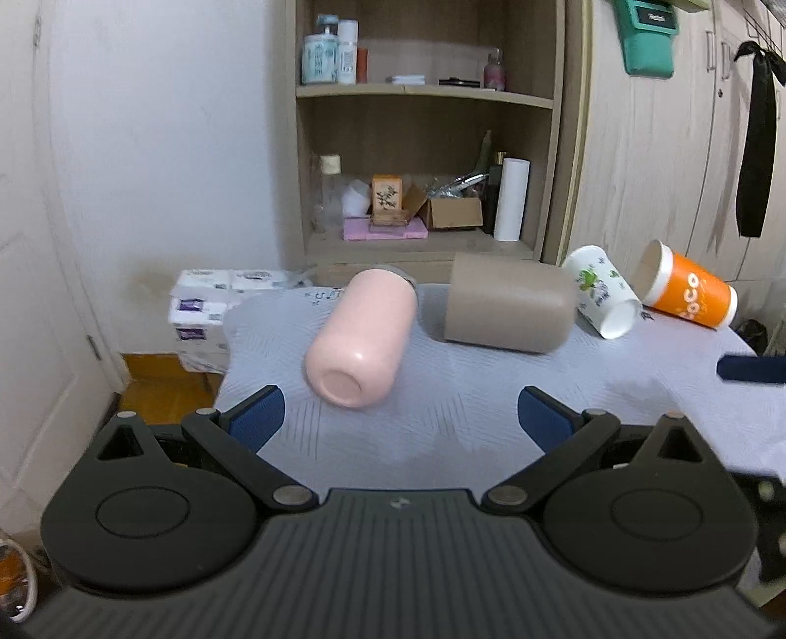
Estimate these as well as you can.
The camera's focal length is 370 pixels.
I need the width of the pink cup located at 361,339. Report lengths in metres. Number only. 0.059
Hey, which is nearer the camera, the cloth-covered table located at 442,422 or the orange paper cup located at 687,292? cloth-covered table
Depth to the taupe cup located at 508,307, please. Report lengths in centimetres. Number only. 27.5
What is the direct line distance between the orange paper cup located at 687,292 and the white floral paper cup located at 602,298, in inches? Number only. 5.5
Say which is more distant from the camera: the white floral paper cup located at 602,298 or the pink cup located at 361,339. white floral paper cup
